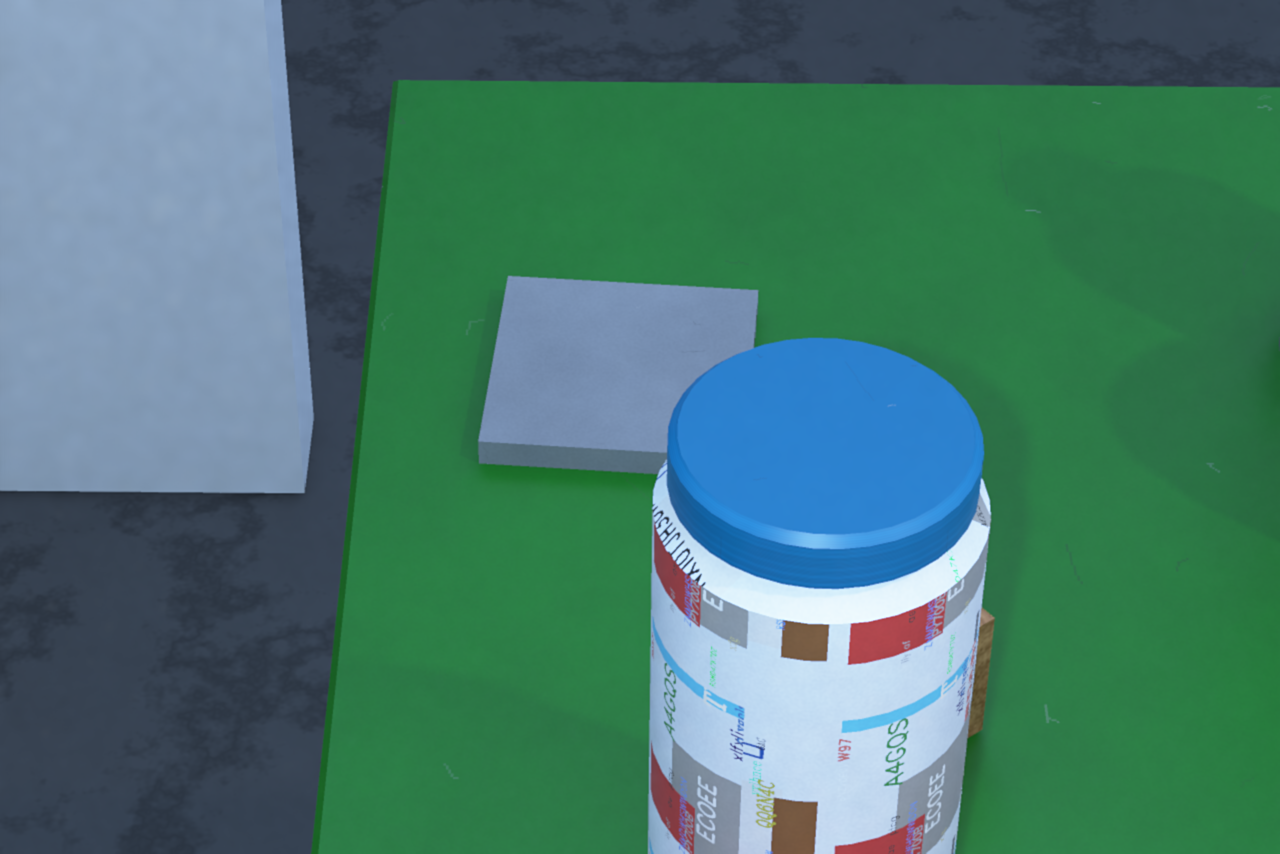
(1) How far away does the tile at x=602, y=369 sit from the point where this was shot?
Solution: 89.7 cm
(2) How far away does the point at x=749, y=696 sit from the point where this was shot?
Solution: 66.4 cm
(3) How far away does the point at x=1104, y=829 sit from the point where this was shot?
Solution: 78.1 cm
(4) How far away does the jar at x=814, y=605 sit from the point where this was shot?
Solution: 64.6 cm
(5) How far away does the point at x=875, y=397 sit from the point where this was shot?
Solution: 66.7 cm
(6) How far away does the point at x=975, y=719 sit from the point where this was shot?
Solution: 80.0 cm
